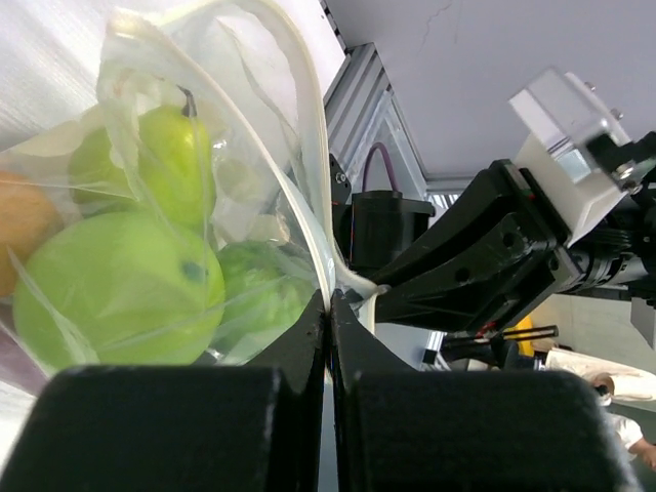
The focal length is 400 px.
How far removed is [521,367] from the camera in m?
2.597

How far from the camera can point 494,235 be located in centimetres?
21.5

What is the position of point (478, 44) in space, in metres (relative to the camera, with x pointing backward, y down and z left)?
(-0.531, -0.274, -0.196)

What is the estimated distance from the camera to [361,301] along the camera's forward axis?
246 mm

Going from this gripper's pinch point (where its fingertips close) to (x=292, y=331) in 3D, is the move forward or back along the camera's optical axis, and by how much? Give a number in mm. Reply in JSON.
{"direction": "back", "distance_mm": 48}

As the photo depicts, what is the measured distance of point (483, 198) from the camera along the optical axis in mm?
225

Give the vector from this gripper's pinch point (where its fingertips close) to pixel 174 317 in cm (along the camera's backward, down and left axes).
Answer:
(-5.5, 1.7, 7.8)

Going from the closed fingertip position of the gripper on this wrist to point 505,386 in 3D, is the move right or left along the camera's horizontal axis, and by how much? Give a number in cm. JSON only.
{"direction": "right", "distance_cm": 1.7}

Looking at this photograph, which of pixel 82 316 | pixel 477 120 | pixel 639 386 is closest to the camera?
pixel 82 316

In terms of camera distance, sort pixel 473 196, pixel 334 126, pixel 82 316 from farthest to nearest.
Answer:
pixel 334 126 → pixel 473 196 → pixel 82 316

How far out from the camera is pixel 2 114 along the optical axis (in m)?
0.239

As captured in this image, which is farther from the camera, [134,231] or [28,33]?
[28,33]

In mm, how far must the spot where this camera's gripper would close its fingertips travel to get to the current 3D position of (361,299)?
100

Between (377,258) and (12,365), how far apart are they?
27.9 centimetres

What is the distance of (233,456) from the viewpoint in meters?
0.031

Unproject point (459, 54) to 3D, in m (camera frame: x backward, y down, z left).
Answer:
(-0.553, -0.270, -0.178)

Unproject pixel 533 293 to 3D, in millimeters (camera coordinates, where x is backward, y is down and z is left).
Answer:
(-227, 25, -115)

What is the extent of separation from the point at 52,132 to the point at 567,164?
0.293m

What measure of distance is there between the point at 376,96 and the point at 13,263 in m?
0.518

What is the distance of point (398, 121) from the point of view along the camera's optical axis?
66.3 centimetres

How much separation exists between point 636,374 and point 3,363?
8.797 ft

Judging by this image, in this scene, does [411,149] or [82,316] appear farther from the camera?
[411,149]

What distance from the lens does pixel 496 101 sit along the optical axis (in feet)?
1.946

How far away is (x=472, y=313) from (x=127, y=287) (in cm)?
19.4

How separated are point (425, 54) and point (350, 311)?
1.824ft

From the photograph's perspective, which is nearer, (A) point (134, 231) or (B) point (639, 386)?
(A) point (134, 231)

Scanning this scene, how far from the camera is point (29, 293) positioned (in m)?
0.199
